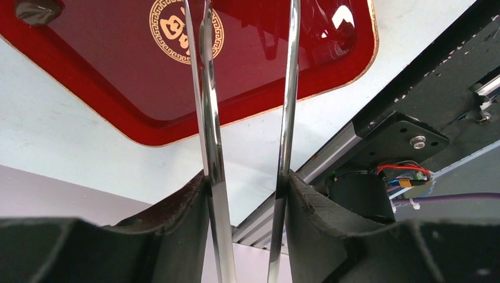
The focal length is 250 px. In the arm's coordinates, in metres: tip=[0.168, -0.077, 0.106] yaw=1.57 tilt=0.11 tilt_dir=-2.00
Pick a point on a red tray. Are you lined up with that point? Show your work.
Red tray: at (269, 71)
Going straight down, the gripper lands at: (259, 76)
Offset right in the picture: about 0.008 m
Offset up in the picture: about 0.005 m
Picture right, in the arm's axes = (cos(yaw), sin(yaw)) = (cos(1.57), sin(1.57)) = (0.001, 1.000)
Picture up, in the arm's axes = (-sin(yaw), cos(yaw)) = (-1.000, 0.001)
Move = offset right * picture right + offset up * picture up = 0.008 * (0.001, 1.000) + 0.005 * (-1.000, 0.001) = (-0.005, 0.008) m
Target = tip + move = (0.168, -0.077) + (-0.005, 0.008) = (0.163, -0.069) m
Distance to move = sqrt((-0.005)^2 + 0.008^2) = 0.009 m
Lined up (within 0.02 m)? 0.009 < 0.02, so yes
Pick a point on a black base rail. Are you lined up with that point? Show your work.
Black base rail: at (413, 135)
Going straight down, the gripper lands at: (259, 76)
Offset right in the picture: about 0.153 m
Offset up in the picture: about -0.058 m
Picture right, in the arm's axes = (cos(yaw), sin(yaw)) = (cos(1.57), sin(1.57)) = (0.001, 1.000)
Picture up, in the arm's axes = (-sin(yaw), cos(yaw)) = (-1.000, 0.001)
Move = offset right * picture right + offset up * picture up = 0.153 * (0.001, 1.000) + (-0.058) * (-1.000, 0.001) = (0.058, 0.153) m
Target = tip + move = (0.168, -0.077) + (0.058, 0.153) = (0.226, 0.076) m
Distance to move = sqrt(0.058^2 + 0.153^2) = 0.164 m
Lined up (within 0.02 m)? 0.164 >= 0.02, so no
